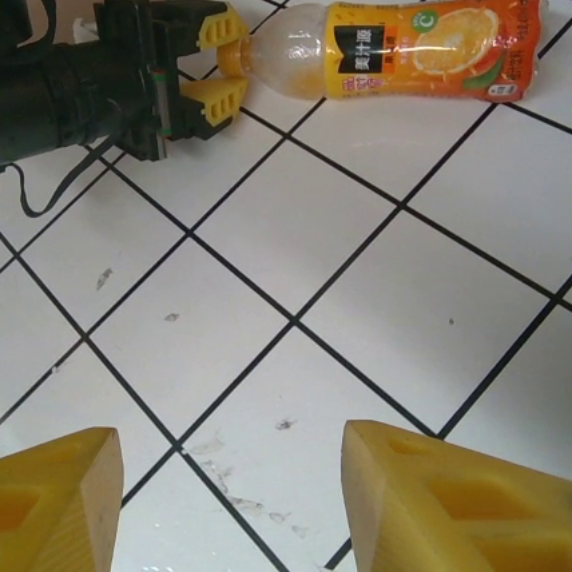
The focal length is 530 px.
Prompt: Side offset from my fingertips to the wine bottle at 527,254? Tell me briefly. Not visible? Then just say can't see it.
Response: can't see it

